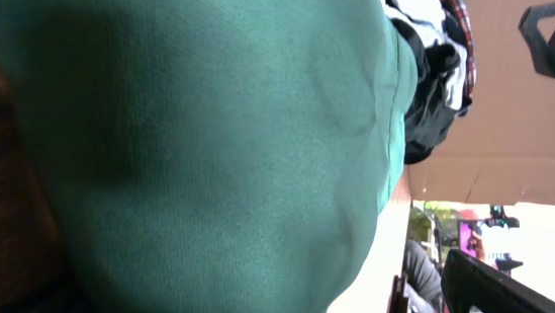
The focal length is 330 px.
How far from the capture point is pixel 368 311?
400mm

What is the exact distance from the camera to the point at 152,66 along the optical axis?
65mm

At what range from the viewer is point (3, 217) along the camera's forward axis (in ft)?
0.250

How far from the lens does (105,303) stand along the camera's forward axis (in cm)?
7.6

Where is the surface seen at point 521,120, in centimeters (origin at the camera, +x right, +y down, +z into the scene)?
(58.1, -8.7, 75.8)

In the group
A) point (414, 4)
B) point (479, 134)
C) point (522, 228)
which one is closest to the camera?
point (414, 4)

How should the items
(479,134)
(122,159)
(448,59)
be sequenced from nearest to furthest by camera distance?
1. (122,159)
2. (448,59)
3. (479,134)

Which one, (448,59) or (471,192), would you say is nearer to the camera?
(448,59)

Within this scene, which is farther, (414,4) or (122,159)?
(414,4)

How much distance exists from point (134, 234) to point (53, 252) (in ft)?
0.105

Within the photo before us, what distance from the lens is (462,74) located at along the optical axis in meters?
0.491

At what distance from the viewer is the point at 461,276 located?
84 millimetres

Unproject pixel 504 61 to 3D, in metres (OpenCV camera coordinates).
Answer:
(0.513, -0.214, 0.715)

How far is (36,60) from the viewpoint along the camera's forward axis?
0.221 ft

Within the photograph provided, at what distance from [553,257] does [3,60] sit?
2.317 meters

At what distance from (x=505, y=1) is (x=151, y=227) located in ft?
2.797

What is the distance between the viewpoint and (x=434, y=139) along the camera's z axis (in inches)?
22.18

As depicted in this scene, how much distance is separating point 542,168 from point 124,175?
99.3 cm

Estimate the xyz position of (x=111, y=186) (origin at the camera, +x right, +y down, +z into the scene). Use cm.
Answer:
(-3.5, 0.6, 7.0)

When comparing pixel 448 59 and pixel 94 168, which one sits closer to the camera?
pixel 94 168

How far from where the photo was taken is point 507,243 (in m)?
1.840

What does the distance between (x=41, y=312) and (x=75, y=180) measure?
2.6 cm
